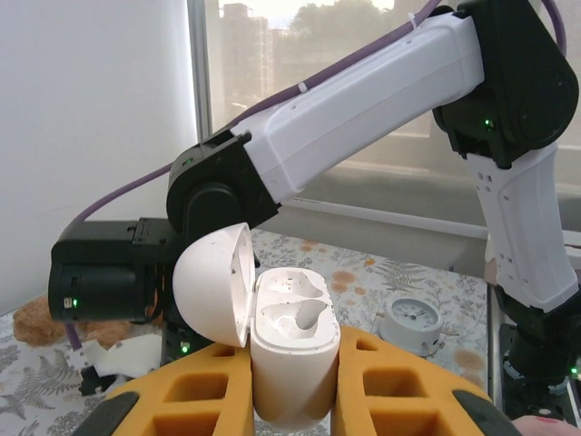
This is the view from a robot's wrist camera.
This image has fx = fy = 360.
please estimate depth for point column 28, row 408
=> 419 millimetres.
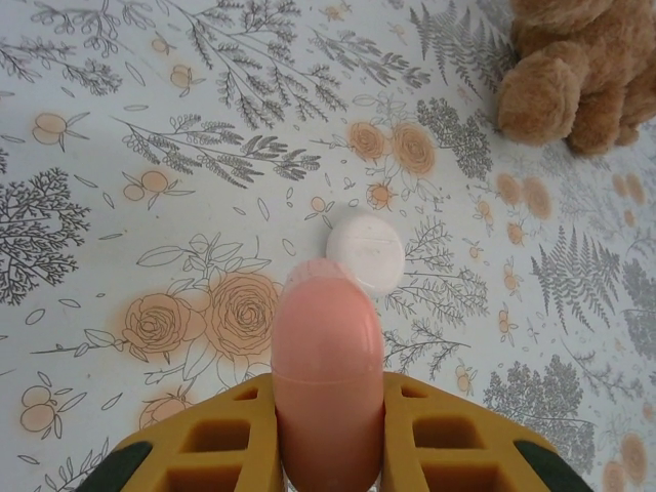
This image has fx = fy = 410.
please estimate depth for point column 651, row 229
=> 475 millimetres.
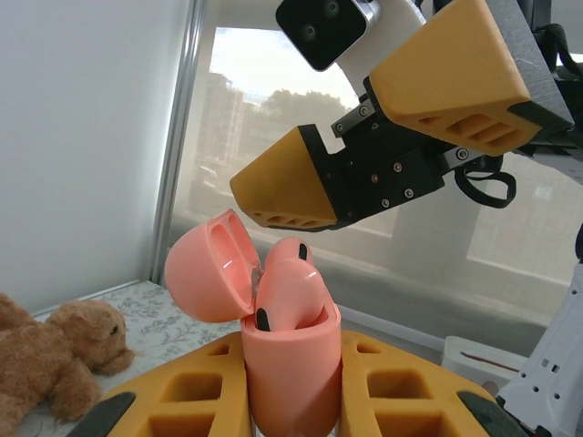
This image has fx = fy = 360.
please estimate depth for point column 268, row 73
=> 842 millimetres.
